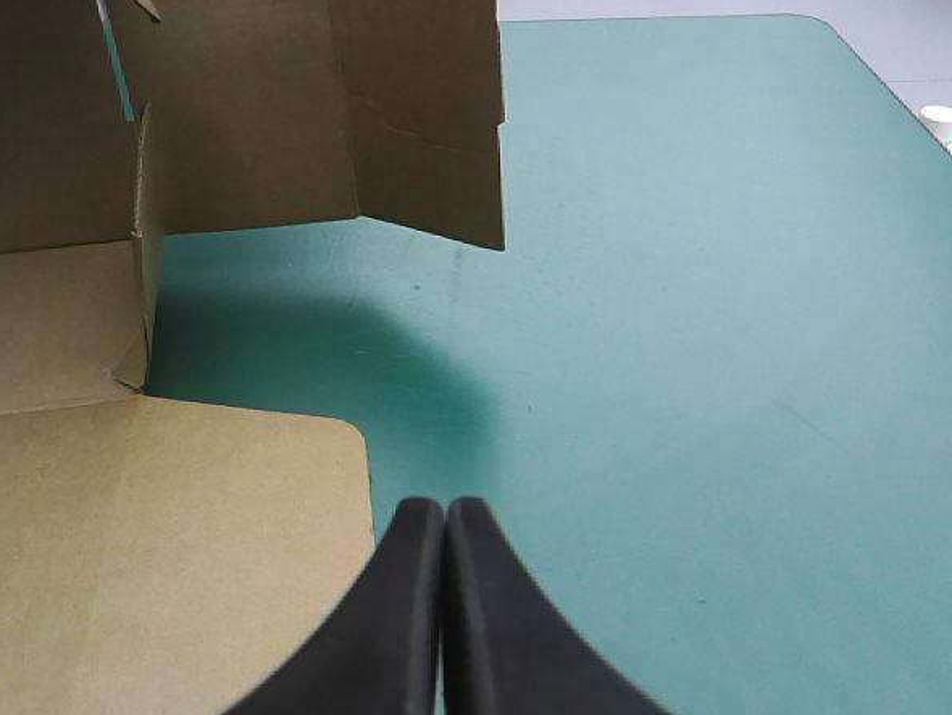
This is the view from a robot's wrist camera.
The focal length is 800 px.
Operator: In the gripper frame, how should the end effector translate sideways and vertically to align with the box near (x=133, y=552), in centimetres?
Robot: Go 11.2 cm to the left and 10.2 cm down.
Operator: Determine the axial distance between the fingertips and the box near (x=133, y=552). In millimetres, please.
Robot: 145 mm or so.
